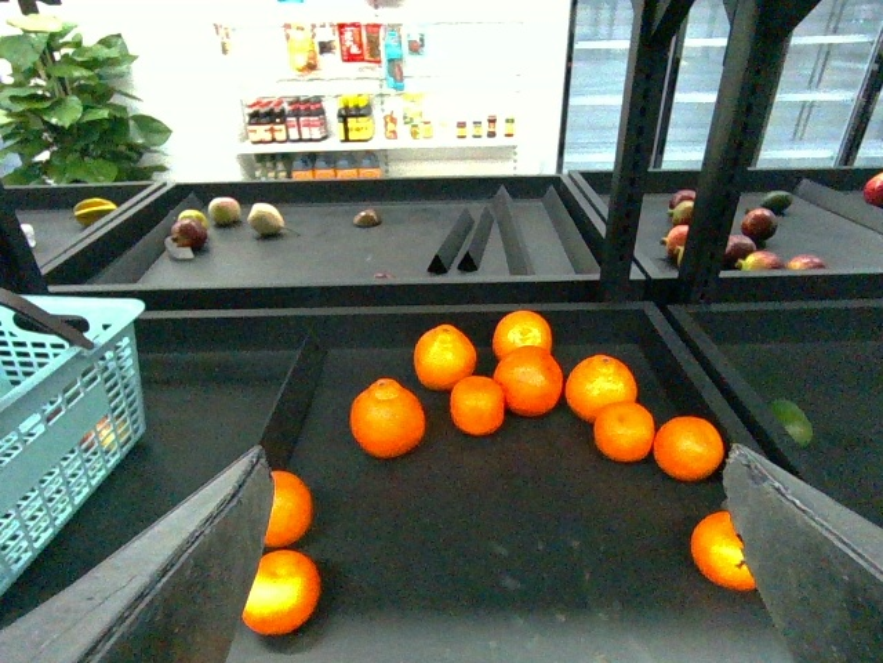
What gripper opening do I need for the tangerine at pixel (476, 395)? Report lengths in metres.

Around 0.073 metres across.

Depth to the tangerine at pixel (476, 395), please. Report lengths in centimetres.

72.9 centimetres or so.

